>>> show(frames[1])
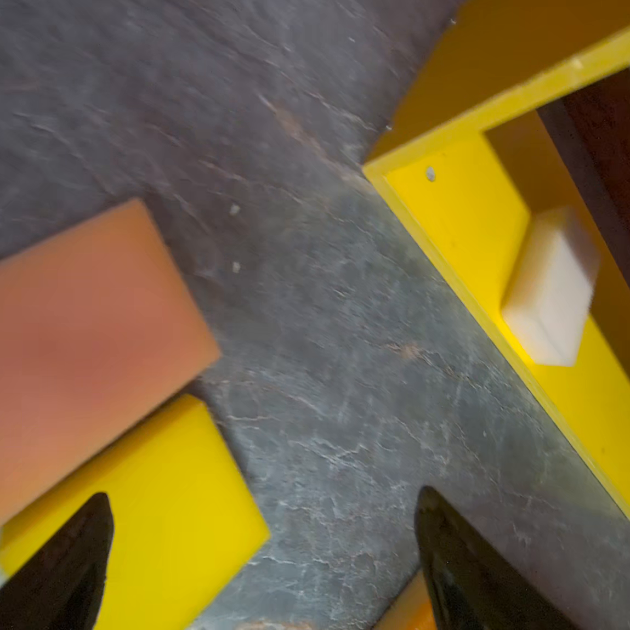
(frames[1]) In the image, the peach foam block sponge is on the left.
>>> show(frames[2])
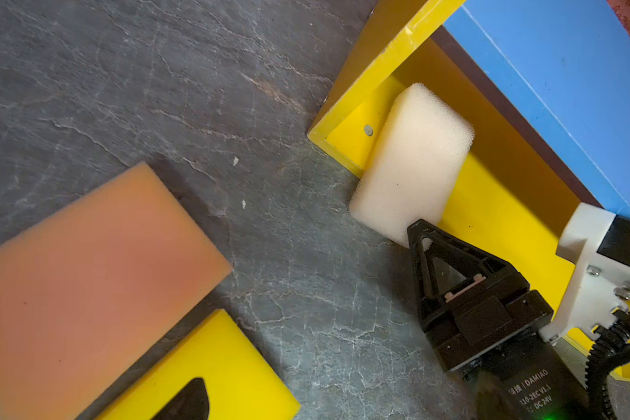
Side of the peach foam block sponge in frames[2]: left.
